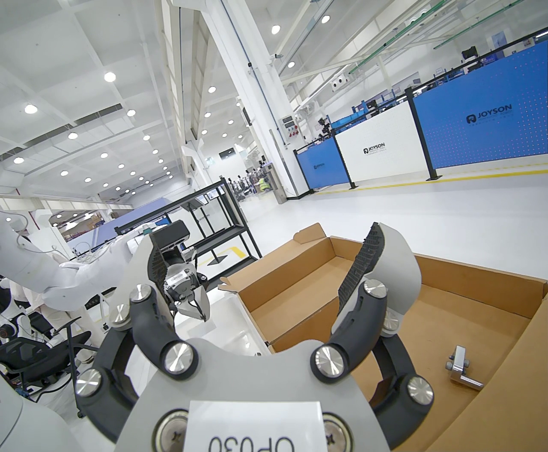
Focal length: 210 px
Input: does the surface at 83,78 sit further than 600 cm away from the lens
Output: No
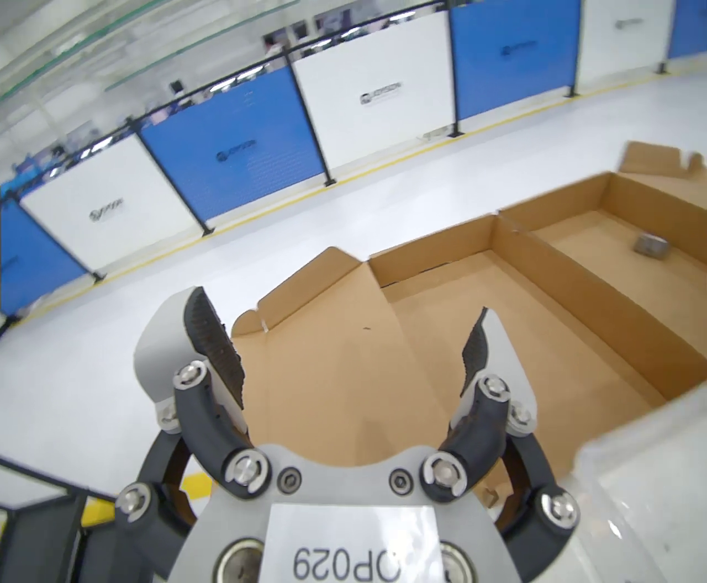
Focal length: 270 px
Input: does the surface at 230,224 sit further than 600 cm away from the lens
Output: No
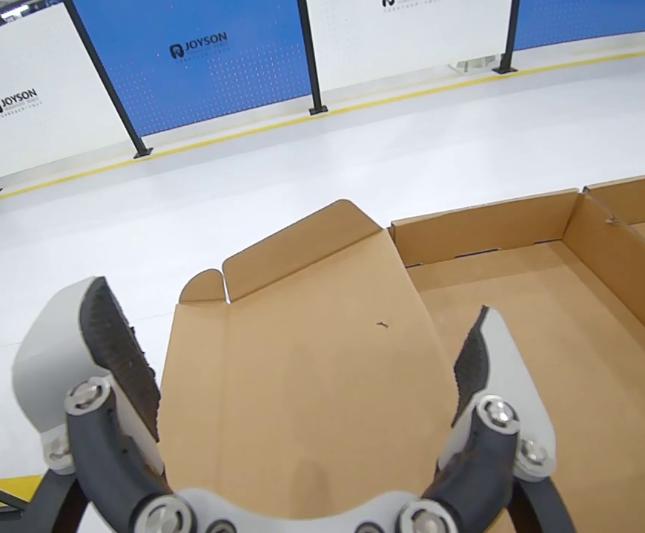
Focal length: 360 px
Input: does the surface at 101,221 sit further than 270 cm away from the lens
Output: No
